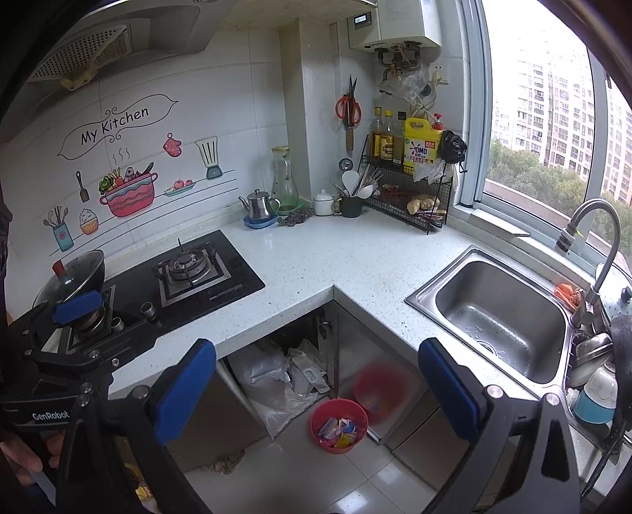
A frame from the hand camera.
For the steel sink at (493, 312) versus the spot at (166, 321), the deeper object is the steel sink at (493, 312).
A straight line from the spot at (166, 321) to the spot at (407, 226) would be 75.2 cm long.
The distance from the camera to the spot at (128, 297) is 48.8 cm.
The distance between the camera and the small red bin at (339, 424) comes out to 81.4 cm.
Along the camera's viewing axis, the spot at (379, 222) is 78.4 cm out.
